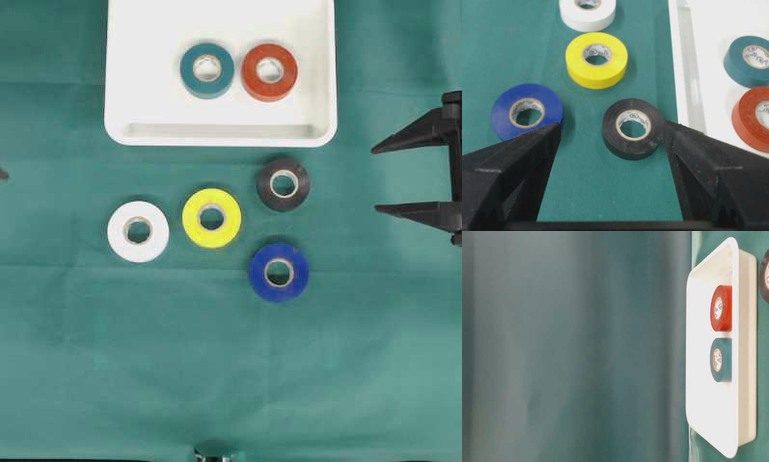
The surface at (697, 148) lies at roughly 109 millimeters from the camera.
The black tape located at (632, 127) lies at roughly 344 millimeters from the camera.
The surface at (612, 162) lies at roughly 323 millimeters from the camera.
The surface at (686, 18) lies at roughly 428 millimeters from the camera.
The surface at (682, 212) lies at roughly 128 millimeters from the camera.
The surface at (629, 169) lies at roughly 320 millimeters from the camera.
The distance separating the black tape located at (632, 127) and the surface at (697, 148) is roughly 235 millimeters.
